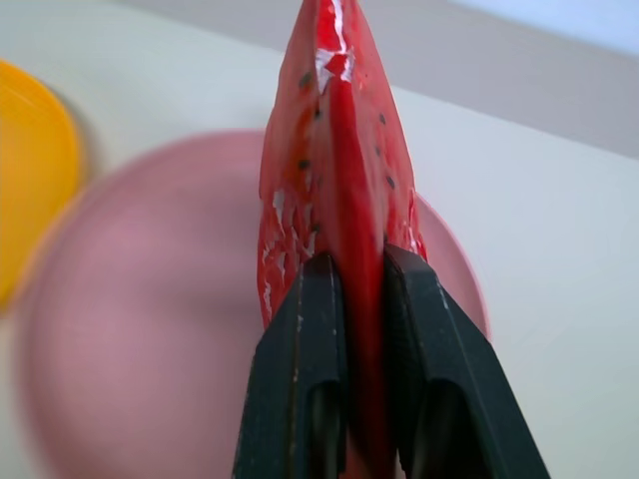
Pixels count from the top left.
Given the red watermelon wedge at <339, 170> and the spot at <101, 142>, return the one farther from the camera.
spot at <101, 142>
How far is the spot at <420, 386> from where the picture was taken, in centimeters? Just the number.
6.0
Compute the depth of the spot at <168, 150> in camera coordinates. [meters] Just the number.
0.238
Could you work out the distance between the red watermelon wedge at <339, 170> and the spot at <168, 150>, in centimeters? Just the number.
19.0
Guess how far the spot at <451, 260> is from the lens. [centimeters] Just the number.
22.0
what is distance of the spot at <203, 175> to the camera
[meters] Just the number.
0.221
